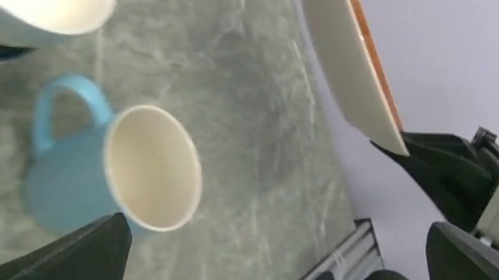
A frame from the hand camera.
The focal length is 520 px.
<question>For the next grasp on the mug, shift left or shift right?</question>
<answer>Left</answer>
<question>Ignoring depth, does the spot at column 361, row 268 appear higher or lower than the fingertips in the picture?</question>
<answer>Lower</answer>
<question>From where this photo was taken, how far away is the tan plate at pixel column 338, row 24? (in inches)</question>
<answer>15.1 inches</answer>
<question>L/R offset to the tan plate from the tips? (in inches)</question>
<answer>Right 1.3 inches</answer>
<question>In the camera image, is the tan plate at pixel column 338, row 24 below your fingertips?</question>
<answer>No</answer>
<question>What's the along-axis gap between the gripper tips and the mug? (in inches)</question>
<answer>6.5 inches</answer>
